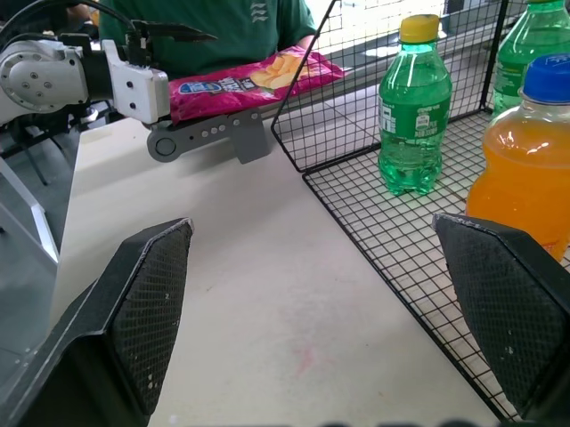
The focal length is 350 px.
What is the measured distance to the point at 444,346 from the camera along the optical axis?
0.752 feet

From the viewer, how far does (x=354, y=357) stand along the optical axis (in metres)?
0.24

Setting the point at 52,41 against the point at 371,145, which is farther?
the point at 371,145

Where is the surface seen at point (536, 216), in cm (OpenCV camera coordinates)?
(14.6, 0.2, 19.7)

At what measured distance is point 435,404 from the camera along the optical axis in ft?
0.67

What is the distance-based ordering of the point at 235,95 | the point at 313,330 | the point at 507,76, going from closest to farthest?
the point at 313,330
the point at 507,76
the point at 235,95

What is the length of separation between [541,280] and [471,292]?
0.02m

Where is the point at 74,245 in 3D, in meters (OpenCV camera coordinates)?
(-0.233, 0.038, 0.392)

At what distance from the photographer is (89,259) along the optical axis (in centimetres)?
36.9

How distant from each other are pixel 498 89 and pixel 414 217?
0.15 meters

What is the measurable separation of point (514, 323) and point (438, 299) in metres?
0.21

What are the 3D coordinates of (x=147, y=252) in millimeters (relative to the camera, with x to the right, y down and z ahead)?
(-27, 8, 72)

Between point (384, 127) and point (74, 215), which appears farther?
point (74, 215)

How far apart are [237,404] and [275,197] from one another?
21.8cm

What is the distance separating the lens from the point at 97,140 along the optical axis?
621mm

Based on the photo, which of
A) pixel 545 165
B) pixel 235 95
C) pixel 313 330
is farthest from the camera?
pixel 235 95

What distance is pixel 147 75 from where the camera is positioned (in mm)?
307

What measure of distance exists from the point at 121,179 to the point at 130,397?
18.68 inches

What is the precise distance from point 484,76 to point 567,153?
395mm

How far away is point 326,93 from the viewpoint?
470mm

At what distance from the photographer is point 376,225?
329 millimetres

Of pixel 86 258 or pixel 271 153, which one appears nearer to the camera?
pixel 86 258

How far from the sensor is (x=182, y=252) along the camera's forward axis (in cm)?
9.2
